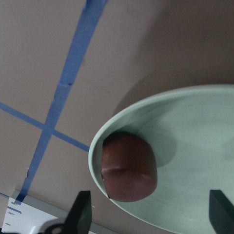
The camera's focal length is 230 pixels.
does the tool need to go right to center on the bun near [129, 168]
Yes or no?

No

